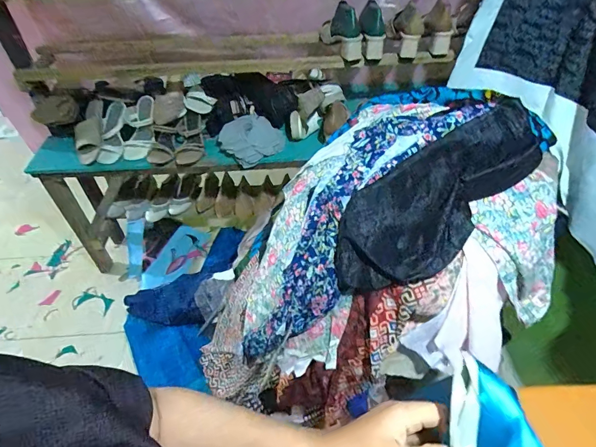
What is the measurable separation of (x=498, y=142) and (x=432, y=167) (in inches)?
5.86

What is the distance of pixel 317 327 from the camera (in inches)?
32.47

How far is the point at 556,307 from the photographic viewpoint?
1.122 meters

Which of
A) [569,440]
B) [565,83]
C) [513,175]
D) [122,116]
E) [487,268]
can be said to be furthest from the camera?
[122,116]

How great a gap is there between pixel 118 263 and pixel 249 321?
905 mm

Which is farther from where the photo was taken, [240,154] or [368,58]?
[240,154]

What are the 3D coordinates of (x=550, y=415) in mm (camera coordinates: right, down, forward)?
(390, 295, 554)

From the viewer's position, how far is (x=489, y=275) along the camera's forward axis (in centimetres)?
80.0

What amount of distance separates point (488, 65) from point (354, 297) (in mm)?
763

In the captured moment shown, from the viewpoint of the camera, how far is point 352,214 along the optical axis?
2.197ft

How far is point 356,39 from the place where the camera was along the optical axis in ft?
3.226

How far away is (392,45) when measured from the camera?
3.563 ft

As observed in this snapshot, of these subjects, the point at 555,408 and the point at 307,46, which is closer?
the point at 555,408

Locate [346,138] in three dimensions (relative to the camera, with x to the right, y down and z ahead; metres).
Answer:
(0.110, -0.194, 0.822)

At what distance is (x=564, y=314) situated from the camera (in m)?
1.109

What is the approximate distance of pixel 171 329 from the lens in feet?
4.371

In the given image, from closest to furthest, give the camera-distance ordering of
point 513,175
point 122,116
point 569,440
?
point 569,440
point 513,175
point 122,116

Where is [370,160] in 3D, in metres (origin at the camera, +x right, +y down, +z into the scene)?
(0.144, -0.124, 0.712)

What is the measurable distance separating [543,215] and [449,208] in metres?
0.213

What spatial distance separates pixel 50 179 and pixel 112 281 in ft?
1.726

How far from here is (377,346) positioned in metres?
0.761

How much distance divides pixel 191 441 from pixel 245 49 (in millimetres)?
1164
